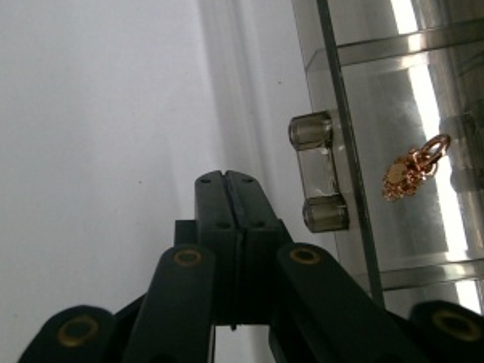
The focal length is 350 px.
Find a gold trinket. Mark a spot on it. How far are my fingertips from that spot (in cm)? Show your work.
Where the fingertips would meet: at (221, 195), depth: about 11.2 cm
Gold trinket: at (414, 167), depth: about 14.7 cm
Forward = object depth - fingertip depth = 14.7 - 11.2 = 3.5 cm
Right of the fingertips: about 8.5 cm
Down from the fingertips: about -0.9 cm
Straight-line distance = sqrt(forward^2 + right^2 + down^2) = sqrt(3.5^2 + 8.5^2 + (-0.9)^2) = 9.2 cm
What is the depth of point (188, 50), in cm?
15.6
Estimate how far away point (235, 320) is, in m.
0.078
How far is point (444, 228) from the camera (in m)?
0.145
